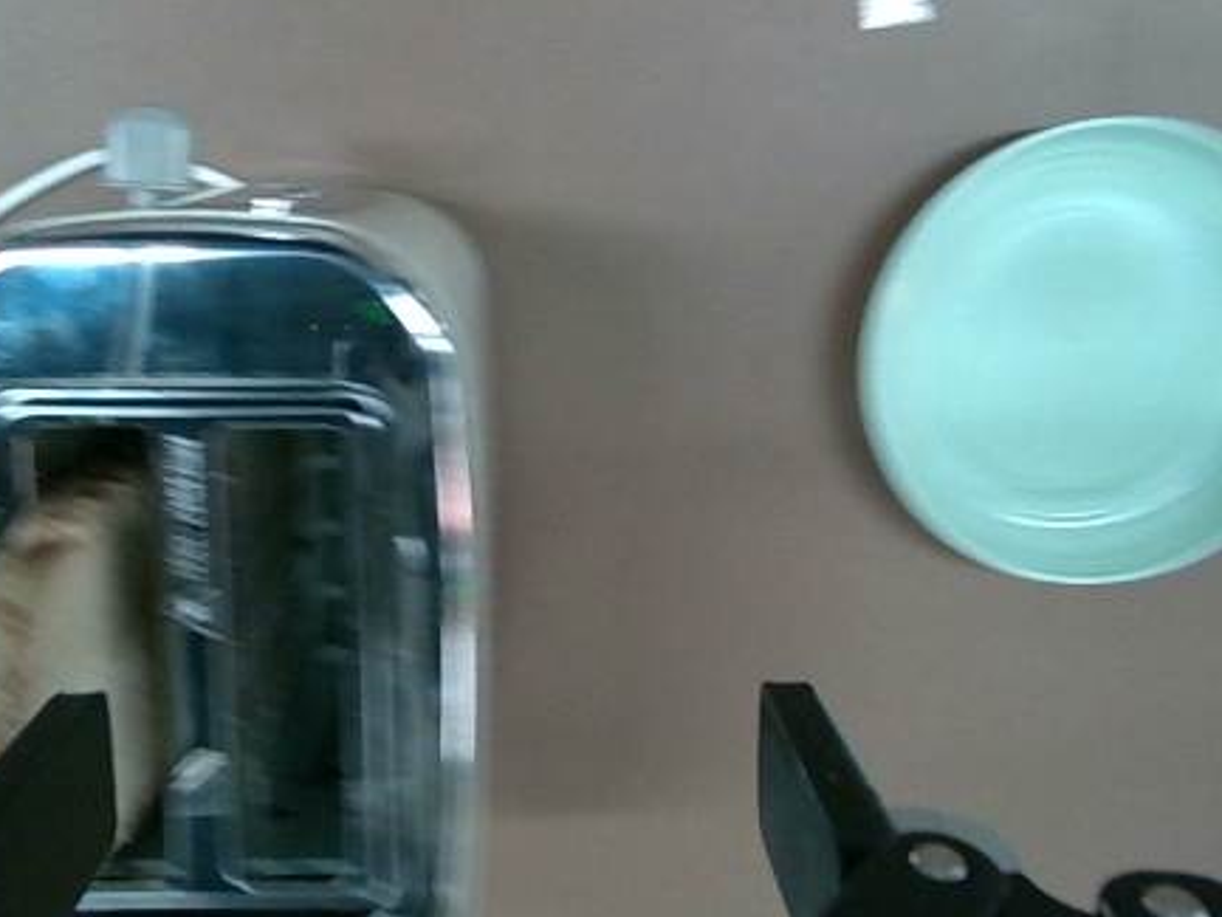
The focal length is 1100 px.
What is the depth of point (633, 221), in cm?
47.0
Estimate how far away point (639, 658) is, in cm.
50.0
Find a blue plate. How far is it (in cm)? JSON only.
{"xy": [1107, 337], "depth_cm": 47.0}
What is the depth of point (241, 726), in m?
0.31
